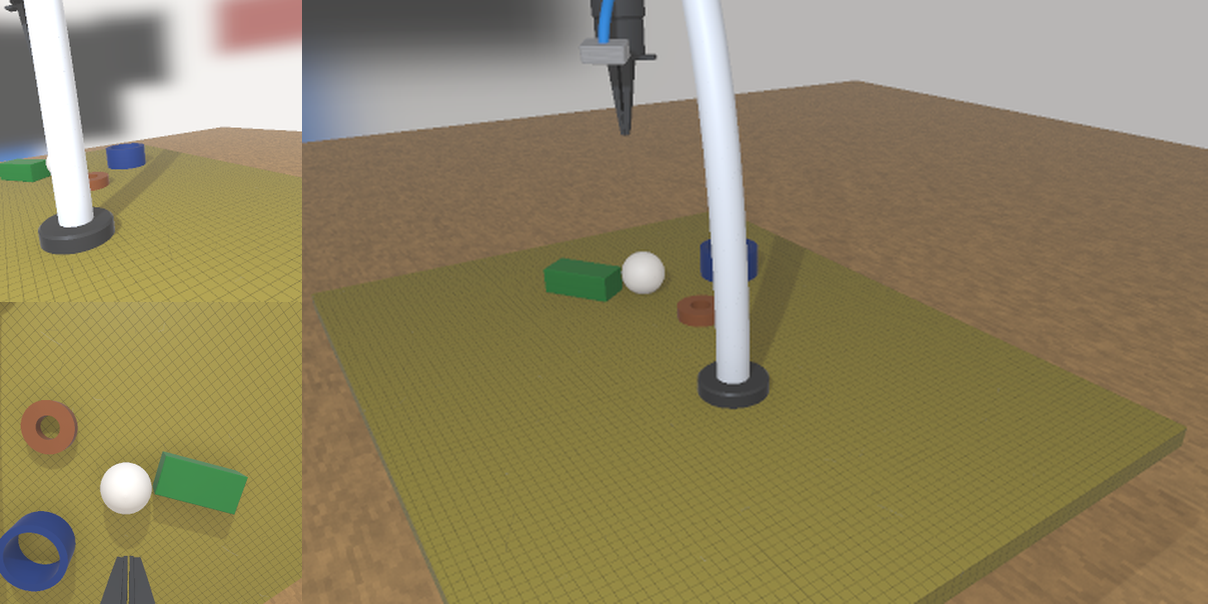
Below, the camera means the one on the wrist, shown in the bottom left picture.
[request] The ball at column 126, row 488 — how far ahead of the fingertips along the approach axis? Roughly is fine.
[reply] roughly 0.19 meters
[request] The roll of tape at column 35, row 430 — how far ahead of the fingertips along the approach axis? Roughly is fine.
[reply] roughly 0.24 meters
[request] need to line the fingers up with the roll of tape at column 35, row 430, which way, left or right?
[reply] left
